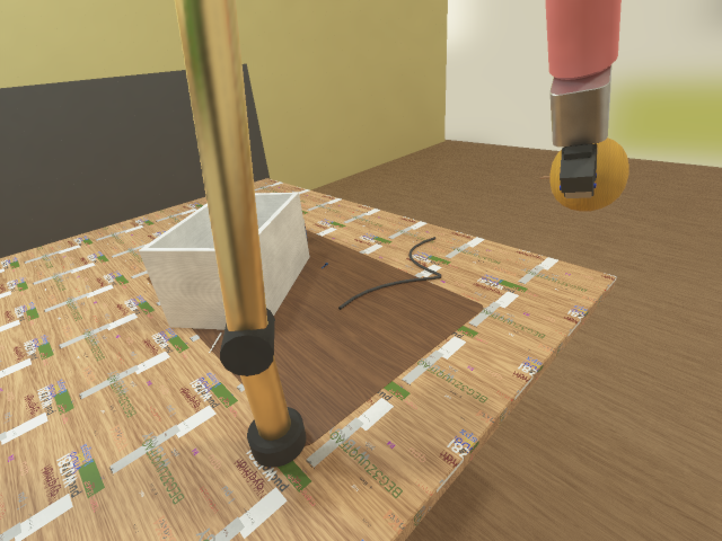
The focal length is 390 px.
Find the distance between the surface at (155, 273) and the camera. Give it in centimeters.
Answer:
70.5 cm
What's the distance to the surface at (482, 303) from the camera position in centimeters?
Answer:
75.1 cm
the surface at (716, 296) or the surface at (173, 324) nearer to camera
Answer:
The surface at (173, 324)
Determine the distance from the surface at (155, 273) to the surface at (716, 296). Give it in centimeters.
Answer:
250.7 cm
Compute the depth of the surface at (97, 251) in camera coordinates. Give it in centimeters.
Answer:
113.0 cm
Which has the larger distance to the camera, the surface at (181, 78) or the surface at (220, 3)?
Answer:
The surface at (181, 78)
How far apart, point to point, are the surface at (173, 324) and the surface at (181, 78) in centimeters?
Answer:
98.3 cm
